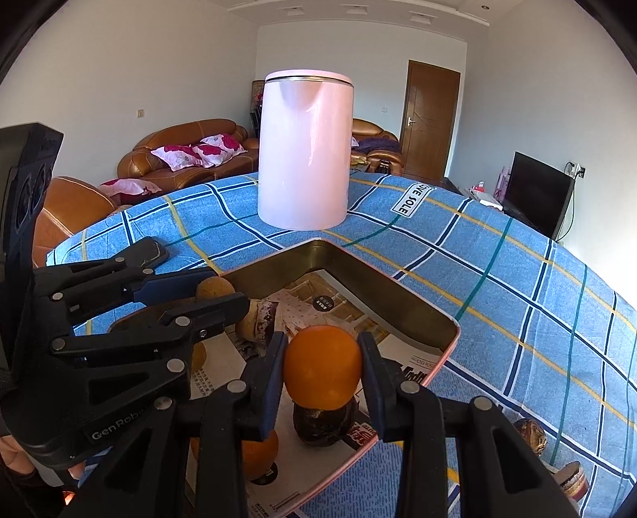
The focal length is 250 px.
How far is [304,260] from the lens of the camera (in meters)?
0.235

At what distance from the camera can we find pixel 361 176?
0.454 meters

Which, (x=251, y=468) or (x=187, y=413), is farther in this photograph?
(x=251, y=468)

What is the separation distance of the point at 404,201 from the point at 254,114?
13.363 ft

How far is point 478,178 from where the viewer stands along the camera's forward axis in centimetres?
253.9

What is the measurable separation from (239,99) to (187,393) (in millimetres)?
4351

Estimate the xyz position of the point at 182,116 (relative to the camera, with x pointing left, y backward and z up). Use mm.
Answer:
(1671, -2391, 1793)

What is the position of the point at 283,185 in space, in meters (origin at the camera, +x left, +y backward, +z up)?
(0.045, -0.315, 0.097)

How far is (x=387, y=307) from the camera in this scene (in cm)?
19.7

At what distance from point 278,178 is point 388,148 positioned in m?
3.300

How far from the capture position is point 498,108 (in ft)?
6.108

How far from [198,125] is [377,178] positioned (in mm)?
2934

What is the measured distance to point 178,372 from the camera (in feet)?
0.239

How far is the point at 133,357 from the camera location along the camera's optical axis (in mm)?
73

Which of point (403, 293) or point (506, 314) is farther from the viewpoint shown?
point (506, 314)

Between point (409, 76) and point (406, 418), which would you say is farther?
point (409, 76)

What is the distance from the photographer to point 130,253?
10.00 inches
